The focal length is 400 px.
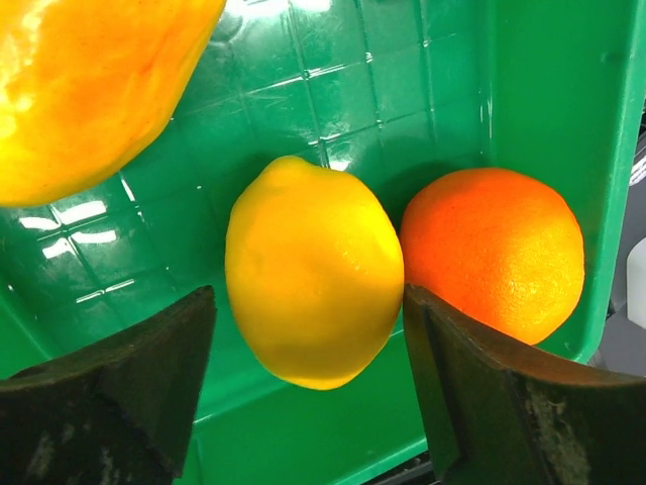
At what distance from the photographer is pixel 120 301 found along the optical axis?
0.161 metres

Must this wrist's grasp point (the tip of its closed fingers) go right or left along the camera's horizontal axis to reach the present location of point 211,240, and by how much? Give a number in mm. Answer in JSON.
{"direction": "left", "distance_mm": 42}

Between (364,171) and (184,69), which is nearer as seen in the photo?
(184,69)

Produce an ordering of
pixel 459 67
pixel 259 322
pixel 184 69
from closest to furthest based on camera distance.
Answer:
pixel 184 69, pixel 259 322, pixel 459 67

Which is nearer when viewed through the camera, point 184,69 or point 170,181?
point 184,69

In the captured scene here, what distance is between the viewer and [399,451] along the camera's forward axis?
0.171 m

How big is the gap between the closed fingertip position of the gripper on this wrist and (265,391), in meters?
0.085

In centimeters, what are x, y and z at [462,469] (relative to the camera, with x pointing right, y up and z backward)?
(3.1, -5.1, -8.9)

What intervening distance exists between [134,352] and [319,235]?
0.192ft

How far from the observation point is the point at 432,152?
0.182 metres

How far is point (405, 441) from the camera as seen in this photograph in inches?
6.85

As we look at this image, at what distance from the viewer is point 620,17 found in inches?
4.76

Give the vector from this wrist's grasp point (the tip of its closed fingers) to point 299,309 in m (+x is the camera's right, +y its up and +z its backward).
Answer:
(-0.002, 0.000, 0.028)

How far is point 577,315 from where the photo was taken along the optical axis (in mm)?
181

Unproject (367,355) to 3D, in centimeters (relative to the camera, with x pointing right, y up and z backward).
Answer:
(1.4, -3.7, -13.4)

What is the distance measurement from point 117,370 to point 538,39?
0.578ft

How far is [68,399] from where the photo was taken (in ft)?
0.212

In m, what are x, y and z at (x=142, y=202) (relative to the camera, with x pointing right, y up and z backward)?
(-0.069, 0.016, -0.149)

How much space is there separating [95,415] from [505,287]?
12.1 centimetres

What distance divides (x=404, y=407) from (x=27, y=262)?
6.61 inches

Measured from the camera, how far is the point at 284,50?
0.471 feet

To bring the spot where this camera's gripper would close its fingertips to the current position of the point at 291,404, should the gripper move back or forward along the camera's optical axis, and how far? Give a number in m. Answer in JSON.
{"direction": "forward", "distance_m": 0.050}

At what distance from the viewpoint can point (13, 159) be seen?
89 millimetres

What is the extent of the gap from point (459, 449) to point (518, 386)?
37 mm

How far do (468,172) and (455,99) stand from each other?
0.039 metres

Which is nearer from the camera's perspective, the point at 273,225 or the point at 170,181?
the point at 273,225

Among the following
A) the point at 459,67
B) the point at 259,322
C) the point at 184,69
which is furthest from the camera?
the point at 459,67
